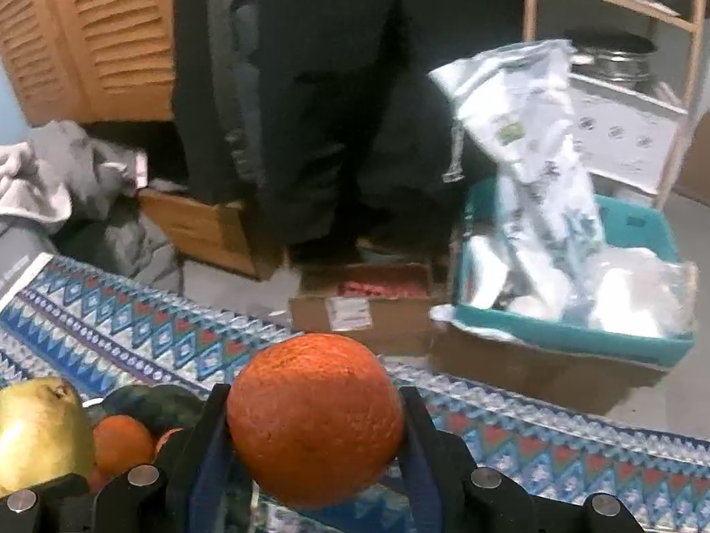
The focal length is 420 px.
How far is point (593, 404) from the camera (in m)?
0.514
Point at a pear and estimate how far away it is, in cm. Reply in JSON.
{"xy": [31, 435], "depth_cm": 13.6}
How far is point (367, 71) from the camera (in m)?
0.458
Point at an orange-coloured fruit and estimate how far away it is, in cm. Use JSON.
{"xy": [315, 419], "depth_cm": 9.1}
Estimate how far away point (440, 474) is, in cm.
7.8
